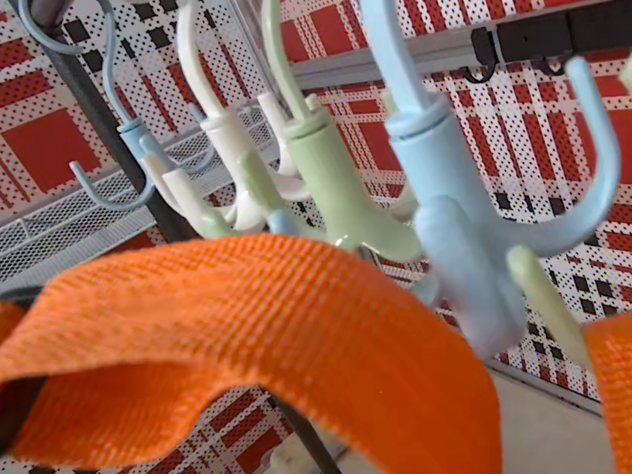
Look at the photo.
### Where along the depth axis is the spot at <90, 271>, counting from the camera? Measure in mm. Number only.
100

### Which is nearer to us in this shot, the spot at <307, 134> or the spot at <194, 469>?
spot at <307, 134>

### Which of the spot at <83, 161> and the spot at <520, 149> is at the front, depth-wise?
spot at <520, 149>

